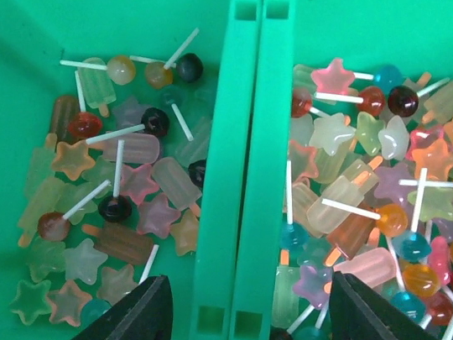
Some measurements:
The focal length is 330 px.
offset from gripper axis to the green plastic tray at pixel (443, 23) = right 0.078m; up 0.071m
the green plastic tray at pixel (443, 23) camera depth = 0.132m
